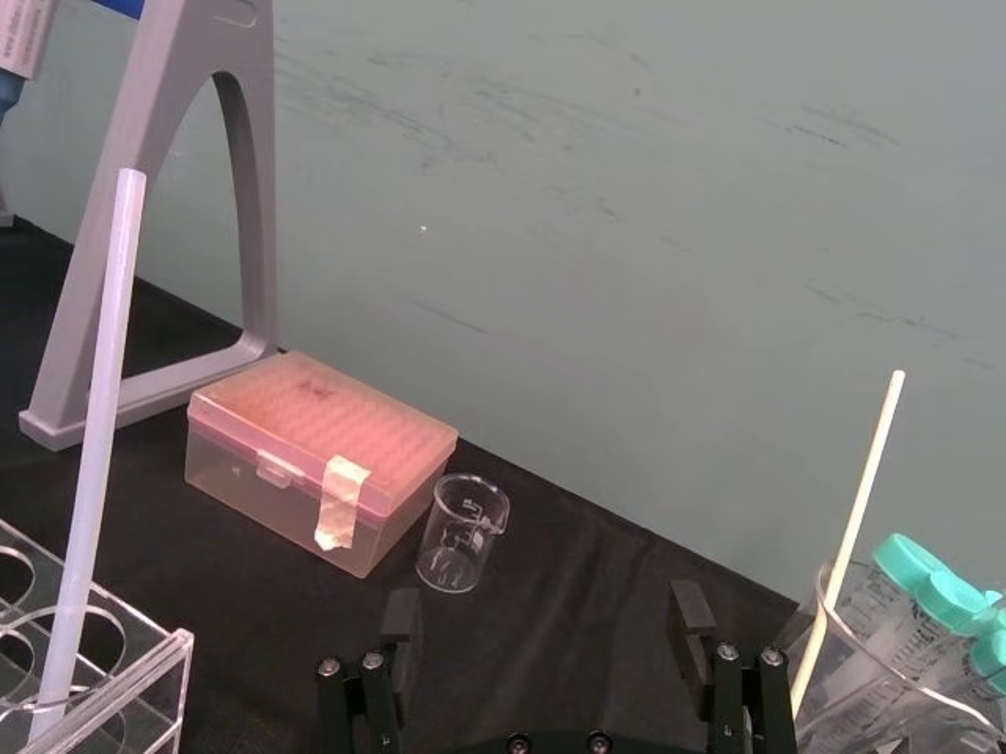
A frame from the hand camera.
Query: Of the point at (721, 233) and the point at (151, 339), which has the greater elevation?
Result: Of the point at (721, 233) and the point at (151, 339), the point at (721, 233) is higher.
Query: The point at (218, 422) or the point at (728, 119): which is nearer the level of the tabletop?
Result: Of the point at (218, 422) and the point at (728, 119), the point at (218, 422) is lower.
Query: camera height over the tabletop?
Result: The lens's height over the tabletop is 23.3 cm.
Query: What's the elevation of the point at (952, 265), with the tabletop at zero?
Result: Measured up from the tabletop, the point at (952, 265) is at 21.7 cm.
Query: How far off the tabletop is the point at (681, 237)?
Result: Measured up from the tabletop, the point at (681, 237) is at 15.1 cm.
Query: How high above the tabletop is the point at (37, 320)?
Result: The point at (37, 320) is 0.0 cm above the tabletop.
